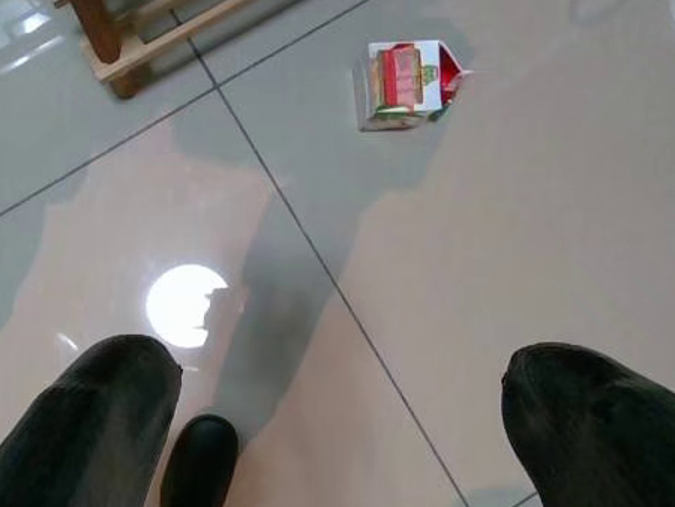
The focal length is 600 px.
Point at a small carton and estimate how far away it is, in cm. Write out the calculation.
Position in the image: (407, 80)
Edges: (356, 87), (459, 82)
Size in the image = sqrt((459 - 356)**2 + (87 - 82)**2) = 103 px
True size ~ 10.7 cm
Depth = focal length * true size / size in the image = 600 * 10.7 / 103 = 62.3 cm
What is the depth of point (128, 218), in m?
0.650
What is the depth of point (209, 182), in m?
0.657
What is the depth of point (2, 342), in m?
0.635
